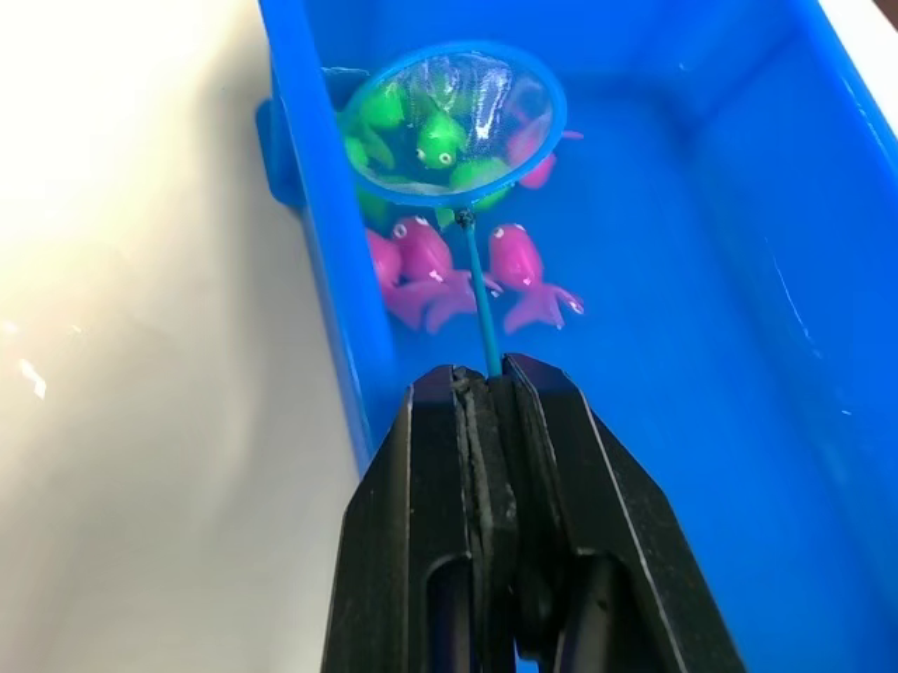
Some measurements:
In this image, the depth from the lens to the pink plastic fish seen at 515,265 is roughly 19.3 centimeters.
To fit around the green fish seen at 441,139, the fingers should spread 1.4 centimeters.
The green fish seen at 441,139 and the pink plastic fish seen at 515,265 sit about 4.9 centimeters from each other.
